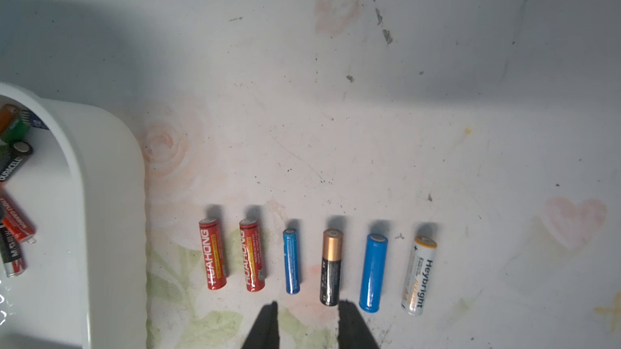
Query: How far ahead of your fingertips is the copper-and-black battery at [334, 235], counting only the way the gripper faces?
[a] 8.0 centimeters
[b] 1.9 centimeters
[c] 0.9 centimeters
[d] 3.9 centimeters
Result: [a]
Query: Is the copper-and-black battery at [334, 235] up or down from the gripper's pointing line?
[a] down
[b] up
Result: [a]
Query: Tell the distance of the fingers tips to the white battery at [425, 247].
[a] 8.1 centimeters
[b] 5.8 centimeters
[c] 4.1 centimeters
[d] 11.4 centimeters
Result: [d]
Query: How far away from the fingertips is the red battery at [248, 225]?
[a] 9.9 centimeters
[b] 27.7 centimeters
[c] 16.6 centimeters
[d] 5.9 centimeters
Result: [a]
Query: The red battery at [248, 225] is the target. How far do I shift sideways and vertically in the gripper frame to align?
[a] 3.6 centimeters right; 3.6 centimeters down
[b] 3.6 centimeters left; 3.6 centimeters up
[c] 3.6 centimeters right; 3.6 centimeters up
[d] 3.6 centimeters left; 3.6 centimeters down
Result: [d]
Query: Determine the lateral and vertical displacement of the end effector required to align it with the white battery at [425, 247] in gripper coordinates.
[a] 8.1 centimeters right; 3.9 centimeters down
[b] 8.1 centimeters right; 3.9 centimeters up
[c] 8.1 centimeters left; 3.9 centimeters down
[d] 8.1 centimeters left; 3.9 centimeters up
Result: [a]
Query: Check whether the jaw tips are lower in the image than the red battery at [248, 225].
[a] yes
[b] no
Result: [a]
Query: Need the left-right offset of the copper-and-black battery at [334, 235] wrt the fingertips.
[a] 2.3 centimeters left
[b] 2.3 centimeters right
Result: [b]
